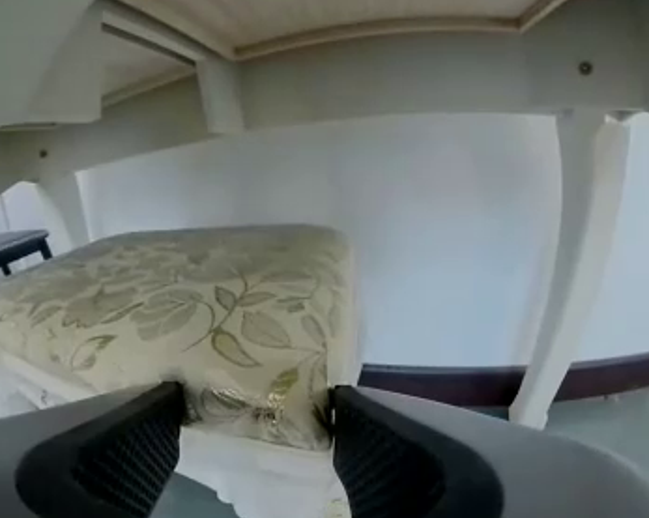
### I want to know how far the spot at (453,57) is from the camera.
32.8 centimetres.

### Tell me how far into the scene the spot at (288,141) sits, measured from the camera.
43.2 centimetres.

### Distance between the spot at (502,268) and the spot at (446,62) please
32.8 centimetres.

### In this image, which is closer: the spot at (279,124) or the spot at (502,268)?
The spot at (279,124).

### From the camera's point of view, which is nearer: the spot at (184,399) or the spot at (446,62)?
The spot at (184,399).

